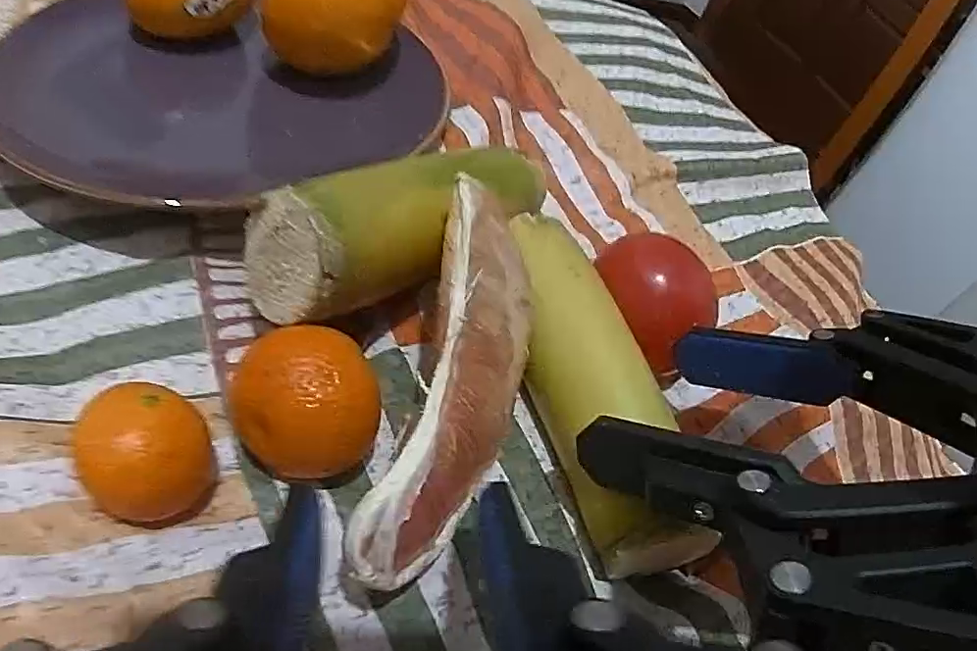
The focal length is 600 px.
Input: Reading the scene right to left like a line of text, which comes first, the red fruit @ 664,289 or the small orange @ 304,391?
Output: The red fruit.
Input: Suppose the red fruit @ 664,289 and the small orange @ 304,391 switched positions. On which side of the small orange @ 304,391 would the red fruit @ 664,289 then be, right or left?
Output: Left.
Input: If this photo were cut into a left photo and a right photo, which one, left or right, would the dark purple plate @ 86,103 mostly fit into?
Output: Left.
